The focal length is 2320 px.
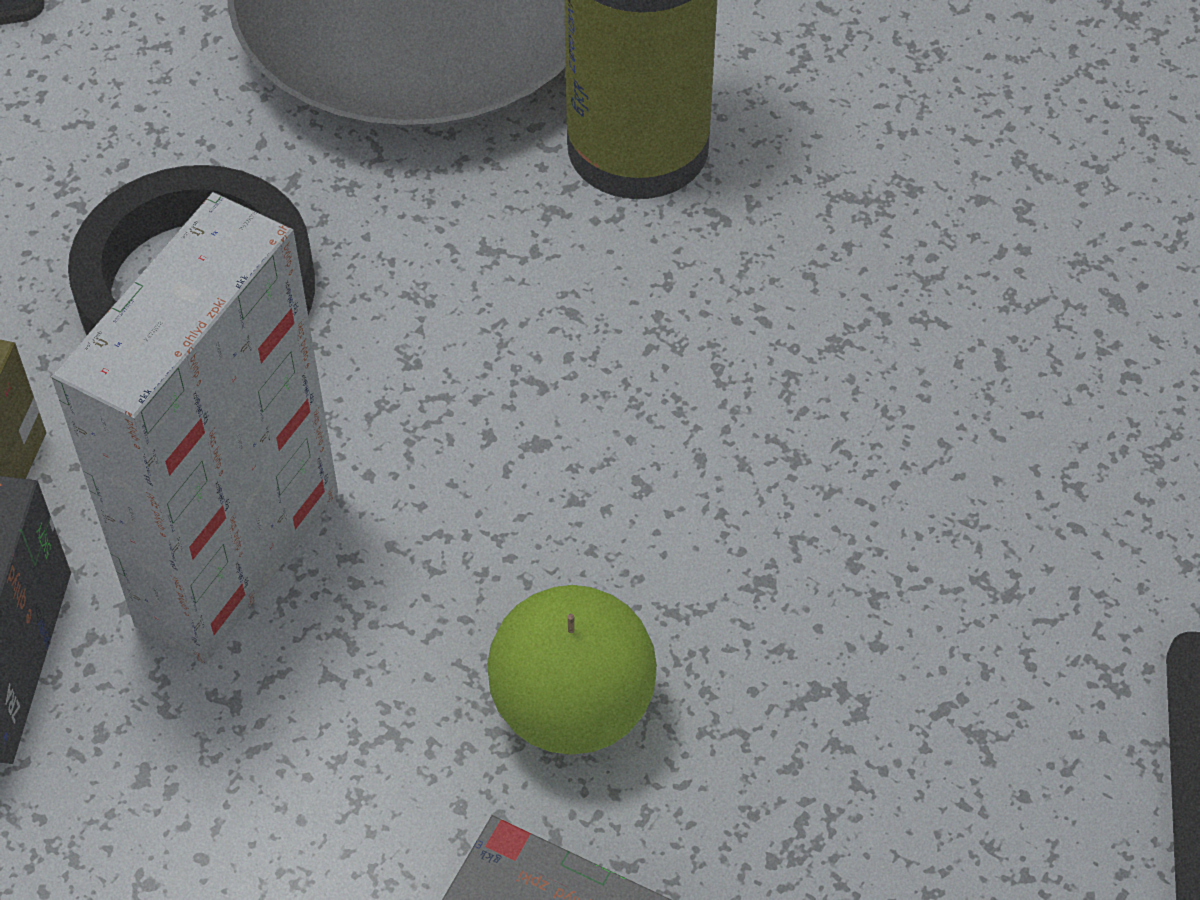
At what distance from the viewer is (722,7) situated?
1128mm

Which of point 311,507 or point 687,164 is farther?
point 687,164

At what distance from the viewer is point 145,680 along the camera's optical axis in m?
0.920

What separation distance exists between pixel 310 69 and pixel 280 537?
0.266 m

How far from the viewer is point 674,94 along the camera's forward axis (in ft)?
3.305

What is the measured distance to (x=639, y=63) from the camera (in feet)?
3.236

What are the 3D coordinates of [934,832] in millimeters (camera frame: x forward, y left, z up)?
(883, -127, -145)

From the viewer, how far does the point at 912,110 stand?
1090 millimetres

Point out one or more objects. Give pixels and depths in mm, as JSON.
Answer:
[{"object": "box", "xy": [202, 425], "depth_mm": 830}]

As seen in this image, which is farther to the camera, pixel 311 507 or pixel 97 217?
pixel 97 217

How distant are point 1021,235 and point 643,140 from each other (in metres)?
0.177

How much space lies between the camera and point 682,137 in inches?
40.71

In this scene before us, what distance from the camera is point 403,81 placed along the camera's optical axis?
1095 millimetres

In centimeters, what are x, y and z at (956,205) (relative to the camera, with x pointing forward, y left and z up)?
(105.7, -16.2, 11.1)

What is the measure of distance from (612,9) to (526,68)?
0.135 m

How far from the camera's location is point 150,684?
0.919 meters

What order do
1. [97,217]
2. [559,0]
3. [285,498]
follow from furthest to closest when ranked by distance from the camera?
1. [559,0]
2. [97,217]
3. [285,498]

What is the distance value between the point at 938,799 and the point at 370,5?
484mm
